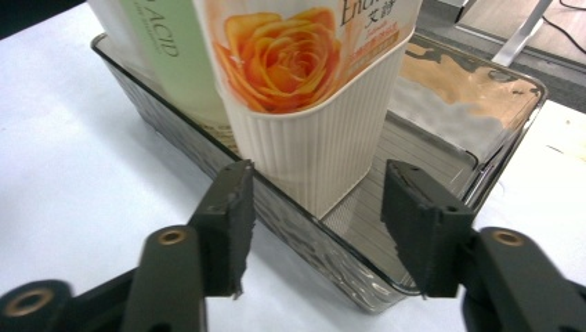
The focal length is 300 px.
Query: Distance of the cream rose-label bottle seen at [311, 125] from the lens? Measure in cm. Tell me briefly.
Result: 11.9 centimetres, roughly.
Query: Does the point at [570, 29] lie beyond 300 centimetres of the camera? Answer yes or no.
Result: no
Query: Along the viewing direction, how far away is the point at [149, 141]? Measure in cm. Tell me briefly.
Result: 26.0 centimetres.
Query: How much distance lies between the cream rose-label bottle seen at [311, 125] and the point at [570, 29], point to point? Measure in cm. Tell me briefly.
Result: Approximately 181.0 centimetres.
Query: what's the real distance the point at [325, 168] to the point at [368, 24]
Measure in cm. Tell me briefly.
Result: I get 7.2 centimetres.
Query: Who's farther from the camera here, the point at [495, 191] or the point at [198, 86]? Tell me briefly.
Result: The point at [495, 191] lies farther out.
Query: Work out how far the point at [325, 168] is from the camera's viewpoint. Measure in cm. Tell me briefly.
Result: Roughly 15.5 centimetres from the viewpoint.
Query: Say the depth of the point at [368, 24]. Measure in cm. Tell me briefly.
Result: The point at [368, 24] sits about 10.4 centimetres away.
